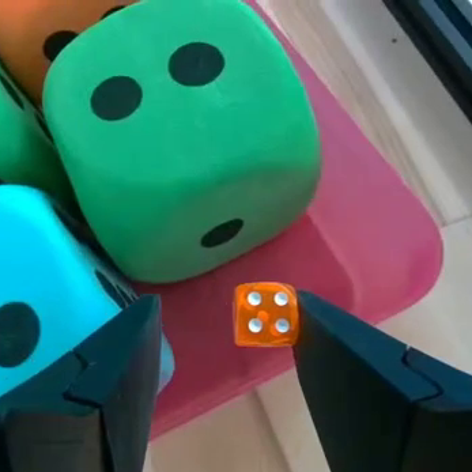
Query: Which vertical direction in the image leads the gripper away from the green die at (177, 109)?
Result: Down
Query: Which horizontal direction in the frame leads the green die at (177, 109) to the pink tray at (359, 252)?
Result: Right
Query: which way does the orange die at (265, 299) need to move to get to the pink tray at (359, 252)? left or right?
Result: Right
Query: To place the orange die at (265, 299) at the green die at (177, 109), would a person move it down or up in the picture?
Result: Up
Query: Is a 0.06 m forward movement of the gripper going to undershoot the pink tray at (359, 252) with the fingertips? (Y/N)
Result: Y
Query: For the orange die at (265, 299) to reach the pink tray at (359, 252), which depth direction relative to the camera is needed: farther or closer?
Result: Farther
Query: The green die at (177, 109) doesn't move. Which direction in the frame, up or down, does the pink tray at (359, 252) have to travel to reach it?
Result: Up
